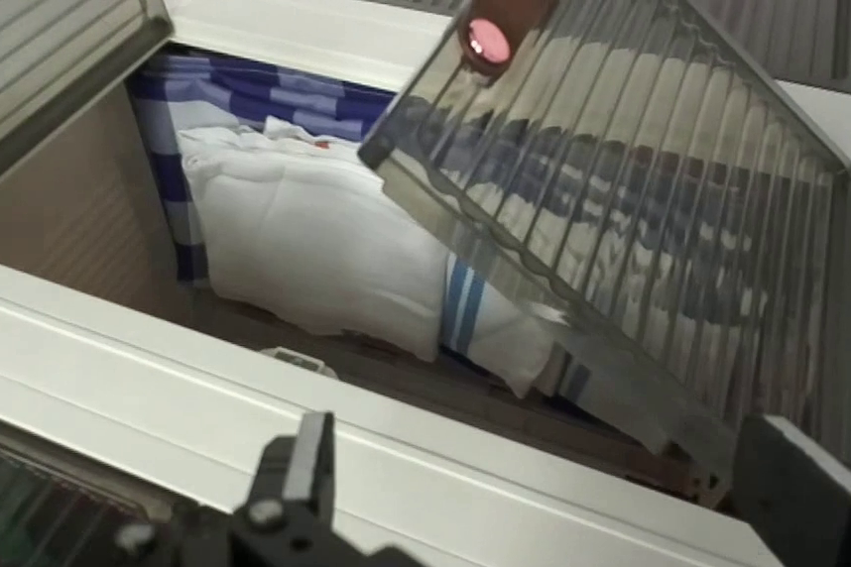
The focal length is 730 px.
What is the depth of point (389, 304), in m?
0.512
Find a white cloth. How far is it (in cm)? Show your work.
Pixel: (324, 256)
Edge pixels: (193, 202), (446, 263)
Size in the image = √((446 - 193)² + (263 - 202)²) = 260 px
True size ≈ 17.5 cm
Distance = focal length × true size / size in the image = 730 × 17.5 / 260 = 49.1 cm
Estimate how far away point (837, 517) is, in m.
0.127
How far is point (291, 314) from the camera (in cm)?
54.8
